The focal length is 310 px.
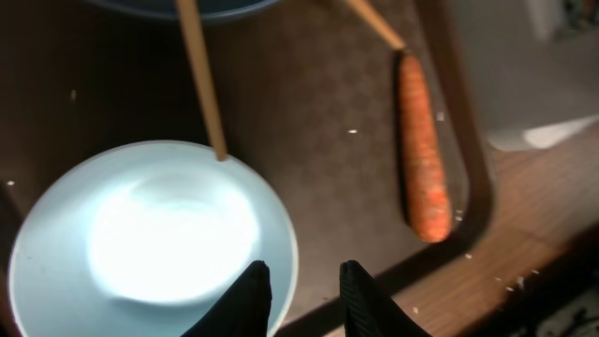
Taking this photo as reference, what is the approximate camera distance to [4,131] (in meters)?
0.155

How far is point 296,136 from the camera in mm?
197

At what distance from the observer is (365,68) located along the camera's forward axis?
8.17 inches

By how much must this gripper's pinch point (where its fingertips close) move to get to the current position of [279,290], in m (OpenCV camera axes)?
(-0.011, 0.031, 0.066)

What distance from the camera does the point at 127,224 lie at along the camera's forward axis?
0.171m

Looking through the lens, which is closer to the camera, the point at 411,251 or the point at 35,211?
the point at 35,211

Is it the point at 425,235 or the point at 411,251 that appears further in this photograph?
the point at 411,251

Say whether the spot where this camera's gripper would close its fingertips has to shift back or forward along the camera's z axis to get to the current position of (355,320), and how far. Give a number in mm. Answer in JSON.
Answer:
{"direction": "back", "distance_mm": 21}

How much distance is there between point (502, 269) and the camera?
25.5cm

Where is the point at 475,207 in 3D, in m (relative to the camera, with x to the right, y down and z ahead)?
(0.135, 0.030, 0.234)

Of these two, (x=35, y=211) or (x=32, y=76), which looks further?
(x=32, y=76)

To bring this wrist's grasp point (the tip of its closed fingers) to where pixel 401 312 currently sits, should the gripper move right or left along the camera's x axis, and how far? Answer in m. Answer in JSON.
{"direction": "right", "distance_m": 0.022}

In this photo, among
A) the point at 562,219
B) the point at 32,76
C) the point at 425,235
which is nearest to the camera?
the point at 32,76

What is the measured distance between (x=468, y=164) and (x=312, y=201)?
5.00 inches

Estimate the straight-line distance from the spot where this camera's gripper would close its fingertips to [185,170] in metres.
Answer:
0.106

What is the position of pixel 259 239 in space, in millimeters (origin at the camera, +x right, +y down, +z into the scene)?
(-25, 42, 185)

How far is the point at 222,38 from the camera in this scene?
182 mm

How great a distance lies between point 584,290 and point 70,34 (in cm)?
41.0

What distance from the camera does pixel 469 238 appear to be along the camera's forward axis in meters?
0.229

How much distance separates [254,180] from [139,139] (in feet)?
0.232

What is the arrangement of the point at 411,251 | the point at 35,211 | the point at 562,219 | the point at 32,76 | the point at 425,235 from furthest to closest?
the point at 562,219, the point at 411,251, the point at 425,235, the point at 32,76, the point at 35,211

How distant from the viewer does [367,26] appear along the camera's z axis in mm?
206

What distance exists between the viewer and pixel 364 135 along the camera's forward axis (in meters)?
0.210

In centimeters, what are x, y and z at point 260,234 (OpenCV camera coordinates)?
(-2.5, 3.9, 18.4)

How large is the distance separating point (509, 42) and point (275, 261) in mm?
201

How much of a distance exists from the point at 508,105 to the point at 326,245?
16.1cm
